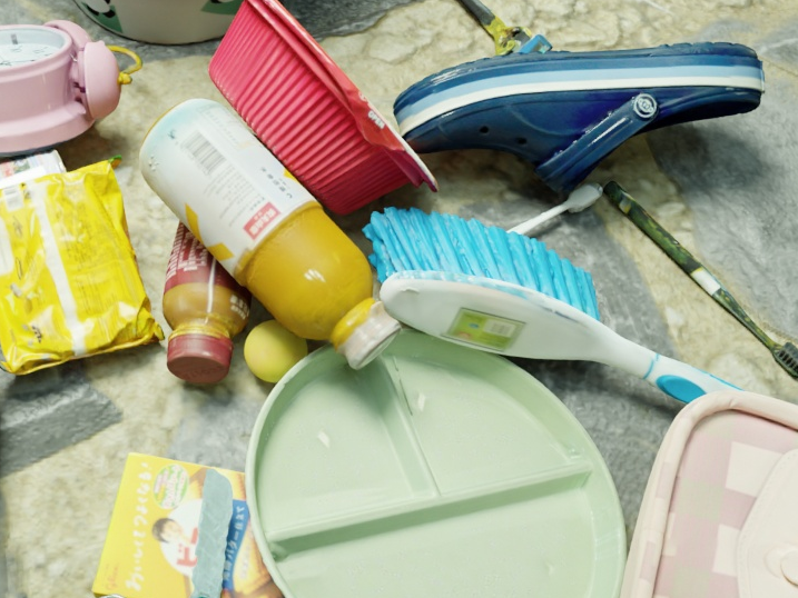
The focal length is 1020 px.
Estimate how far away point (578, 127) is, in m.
0.666
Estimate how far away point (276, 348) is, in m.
0.630
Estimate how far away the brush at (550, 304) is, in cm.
64.9
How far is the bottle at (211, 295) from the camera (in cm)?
67.2
